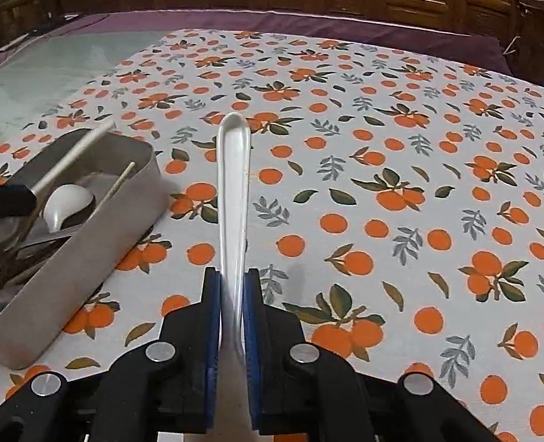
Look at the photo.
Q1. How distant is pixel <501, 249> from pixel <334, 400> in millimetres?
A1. 261 mm

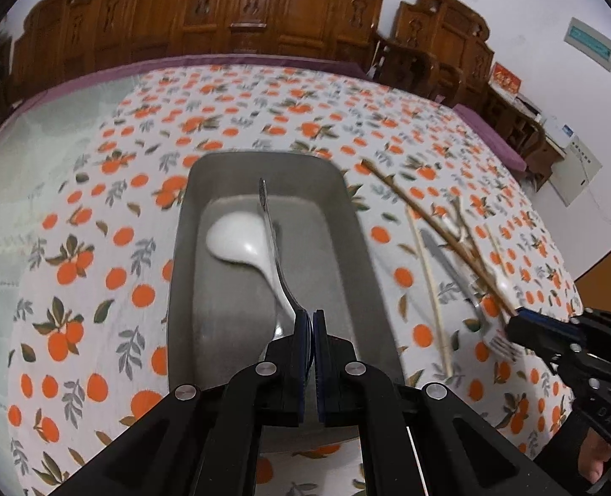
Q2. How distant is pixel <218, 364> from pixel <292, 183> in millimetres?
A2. 166 mm

